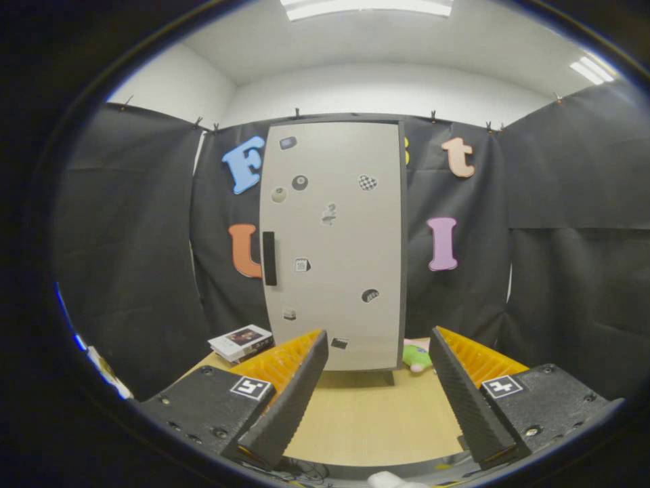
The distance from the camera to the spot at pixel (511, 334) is 31.5 inches.
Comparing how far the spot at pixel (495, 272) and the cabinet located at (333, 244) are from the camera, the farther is the spot at pixel (495, 272).
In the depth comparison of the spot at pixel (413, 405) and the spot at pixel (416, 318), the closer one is the spot at pixel (413, 405).
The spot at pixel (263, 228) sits 22.6 inches from the camera.
